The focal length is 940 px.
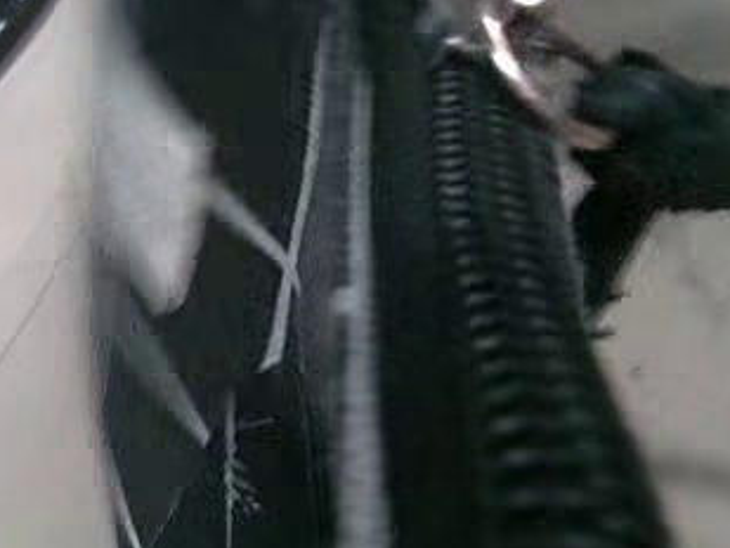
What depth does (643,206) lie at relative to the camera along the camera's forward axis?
77 millimetres

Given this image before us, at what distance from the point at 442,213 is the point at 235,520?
26 millimetres

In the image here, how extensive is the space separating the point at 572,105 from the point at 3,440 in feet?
0.567

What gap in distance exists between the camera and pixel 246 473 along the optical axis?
7.0 cm

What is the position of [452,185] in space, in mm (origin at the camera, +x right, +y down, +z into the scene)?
(6, -6, 65)

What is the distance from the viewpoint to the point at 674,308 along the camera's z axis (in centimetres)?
15.6

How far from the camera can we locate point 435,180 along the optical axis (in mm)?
66

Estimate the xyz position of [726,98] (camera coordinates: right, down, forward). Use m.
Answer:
(0.029, -0.014, 0.081)

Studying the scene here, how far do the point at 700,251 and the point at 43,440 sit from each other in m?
0.138

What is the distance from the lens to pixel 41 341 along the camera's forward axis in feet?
0.735

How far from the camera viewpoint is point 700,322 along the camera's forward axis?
0.153 metres

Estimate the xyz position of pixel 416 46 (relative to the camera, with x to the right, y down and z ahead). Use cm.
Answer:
(0.4, -1.8, 7.5)

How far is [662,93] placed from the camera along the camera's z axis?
7.3cm

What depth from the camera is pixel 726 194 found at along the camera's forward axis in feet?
0.262

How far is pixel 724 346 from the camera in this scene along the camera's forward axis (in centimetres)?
14.8
